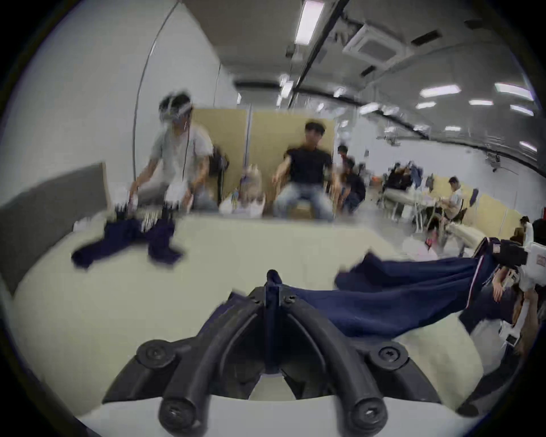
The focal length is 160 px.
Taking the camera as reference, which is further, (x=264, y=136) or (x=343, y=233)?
(x=264, y=136)

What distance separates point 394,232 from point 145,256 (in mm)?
3041

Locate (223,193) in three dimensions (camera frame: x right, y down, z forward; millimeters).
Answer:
(-576, -304, 1828)

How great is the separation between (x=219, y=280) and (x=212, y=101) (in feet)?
12.049

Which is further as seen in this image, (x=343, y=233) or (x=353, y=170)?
(x=353, y=170)

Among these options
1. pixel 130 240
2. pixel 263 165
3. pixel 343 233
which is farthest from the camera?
pixel 263 165

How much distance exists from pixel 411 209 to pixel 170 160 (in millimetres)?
4142

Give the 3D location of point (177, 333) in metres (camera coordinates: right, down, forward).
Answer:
(-0.222, 0.266, 0.268)

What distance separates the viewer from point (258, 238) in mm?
742

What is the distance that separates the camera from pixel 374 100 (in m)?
5.195

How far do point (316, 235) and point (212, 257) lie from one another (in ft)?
1.733

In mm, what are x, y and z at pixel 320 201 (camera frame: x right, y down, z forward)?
(390, -149, 1297)

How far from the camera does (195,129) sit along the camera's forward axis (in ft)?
3.306

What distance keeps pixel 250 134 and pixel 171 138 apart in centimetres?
92.3

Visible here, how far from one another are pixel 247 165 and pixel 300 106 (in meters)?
6.044

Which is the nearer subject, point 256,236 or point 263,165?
point 256,236

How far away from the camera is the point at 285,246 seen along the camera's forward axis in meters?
0.700

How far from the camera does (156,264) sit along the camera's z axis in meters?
0.470

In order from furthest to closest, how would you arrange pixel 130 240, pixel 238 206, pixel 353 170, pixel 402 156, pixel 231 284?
1. pixel 402 156
2. pixel 353 170
3. pixel 238 206
4. pixel 130 240
5. pixel 231 284

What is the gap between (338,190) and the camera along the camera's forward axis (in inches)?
53.31

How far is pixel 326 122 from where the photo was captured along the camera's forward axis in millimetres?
1562

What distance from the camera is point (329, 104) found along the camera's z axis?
18.987 feet

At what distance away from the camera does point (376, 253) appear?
702 millimetres
